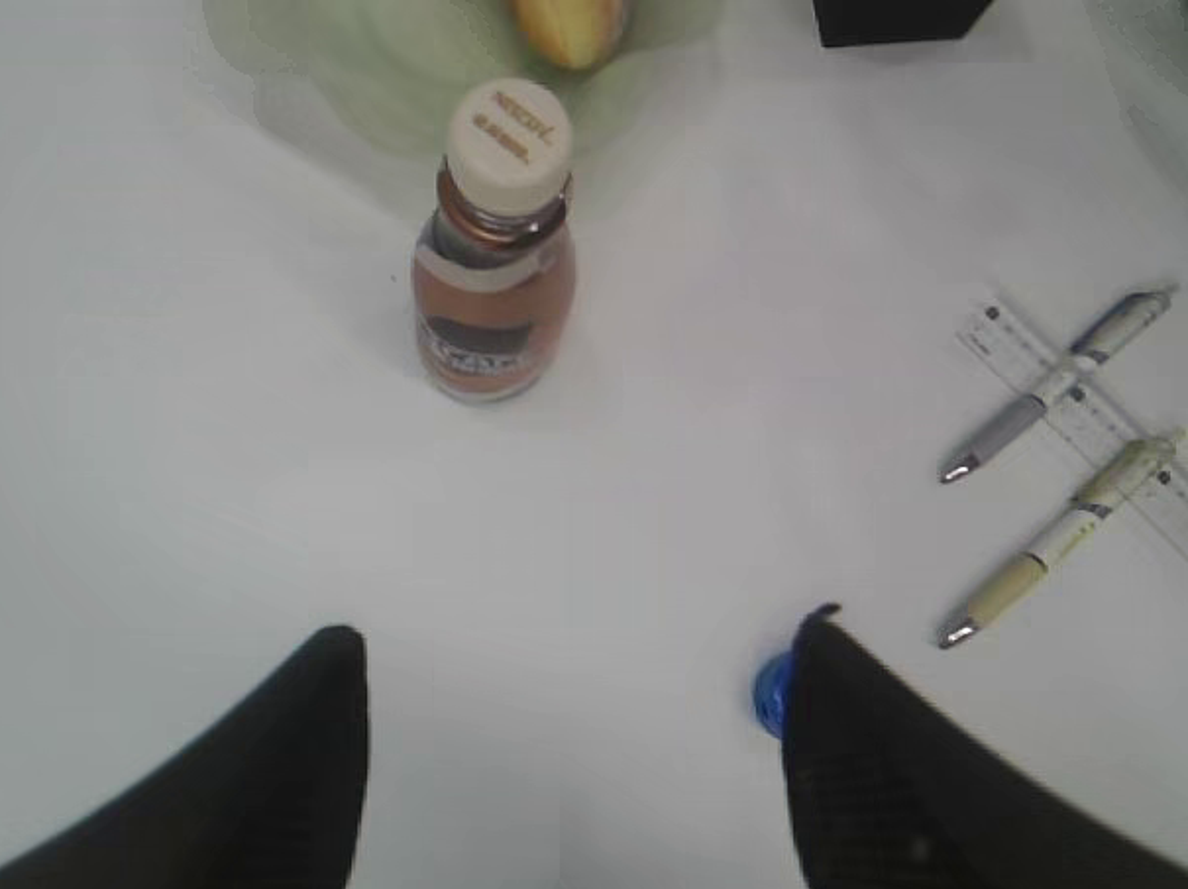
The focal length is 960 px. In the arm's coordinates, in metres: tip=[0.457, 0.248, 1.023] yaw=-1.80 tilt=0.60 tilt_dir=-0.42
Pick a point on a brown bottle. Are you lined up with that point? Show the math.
Brown bottle: at (491, 265)
Spot straight below the gripper: (480, 668)
Gap right in the image ≈ -0.005 m
Gap up in the image ≈ 0.116 m
Image right, in the arm's axes = (cos(yaw), sin(yaw)) = (cos(-1.80), sin(-1.80)) = (-0.227, -0.974)
Image up, in the arm's axes = (-sin(yaw), cos(yaw)) = (0.974, -0.227)
Move = gap right × image right + gap up × image up = -0.005 × (-0.227, -0.974) + 0.116 × (0.974, -0.227) = (0.114, -0.021) m
Target = tip + move = (0.457, 0.248) + (0.114, -0.021) = (0.571, 0.227) m
Length of the move = √(0.114² + (-0.021)²) = 0.116 m
Lined up (within 0.02 m)? 0.116 ≥ 0.02, so no
